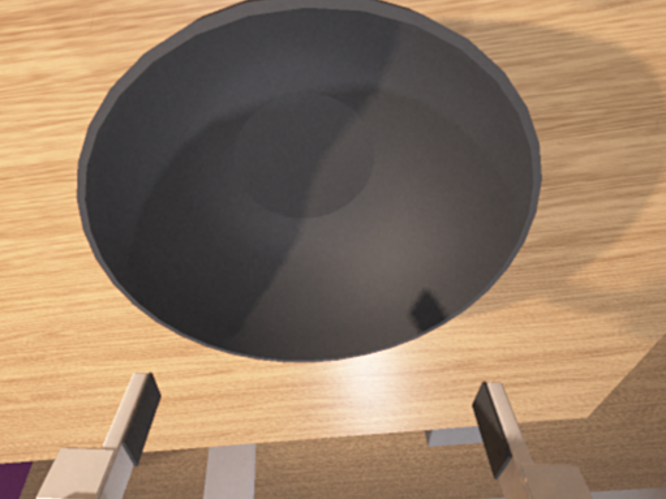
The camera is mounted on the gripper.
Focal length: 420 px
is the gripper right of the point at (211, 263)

yes

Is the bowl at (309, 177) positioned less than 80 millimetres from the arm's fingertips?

no

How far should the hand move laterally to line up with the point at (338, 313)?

Roughly 14 millimetres right for the point at (338, 313).

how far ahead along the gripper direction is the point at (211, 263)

Around 108 millimetres forward.

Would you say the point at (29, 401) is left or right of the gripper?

It's left for the point at (29, 401).

